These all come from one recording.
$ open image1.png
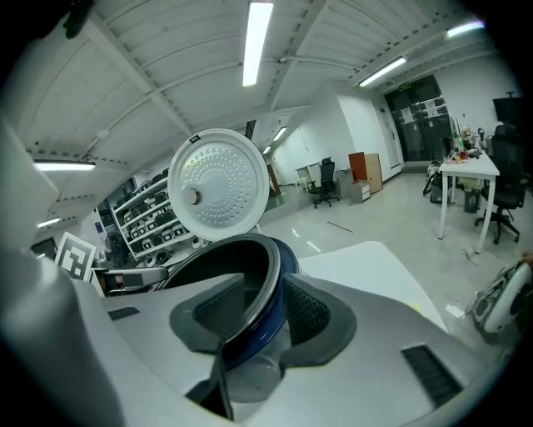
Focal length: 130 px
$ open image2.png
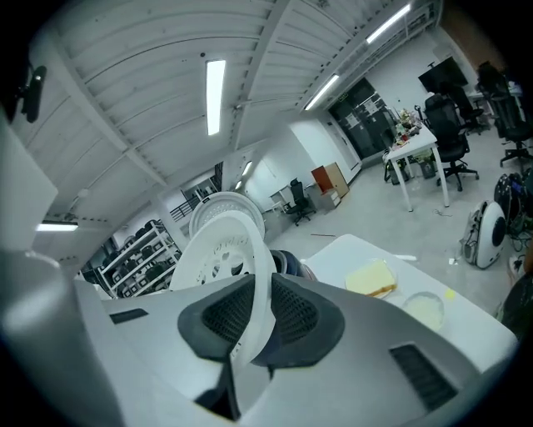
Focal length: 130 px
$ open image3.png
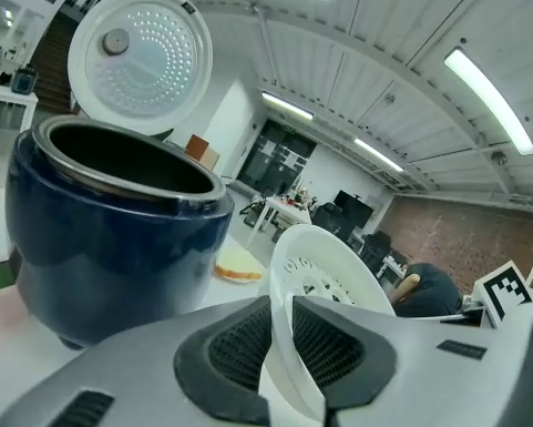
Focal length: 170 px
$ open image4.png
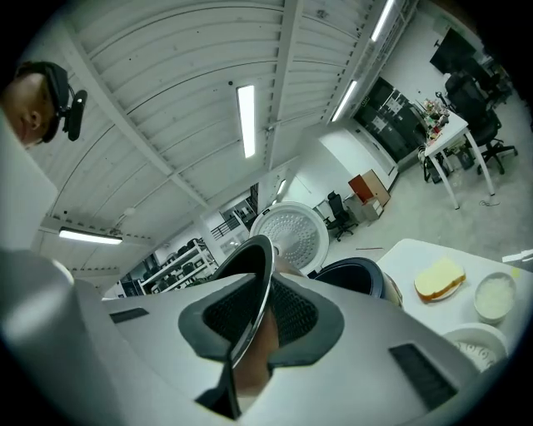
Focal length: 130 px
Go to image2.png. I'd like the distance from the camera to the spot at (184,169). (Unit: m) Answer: 2.77
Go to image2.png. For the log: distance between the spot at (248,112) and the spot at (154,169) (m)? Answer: 2.32
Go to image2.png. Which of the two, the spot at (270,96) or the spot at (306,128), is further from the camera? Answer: spot at (306,128)
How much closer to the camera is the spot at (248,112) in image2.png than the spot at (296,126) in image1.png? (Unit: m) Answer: 1.44
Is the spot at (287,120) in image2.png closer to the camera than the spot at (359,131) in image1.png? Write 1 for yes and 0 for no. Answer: 0
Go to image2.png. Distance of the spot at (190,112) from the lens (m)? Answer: 1.51
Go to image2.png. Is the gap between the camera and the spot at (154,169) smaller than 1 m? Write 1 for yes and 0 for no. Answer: 0
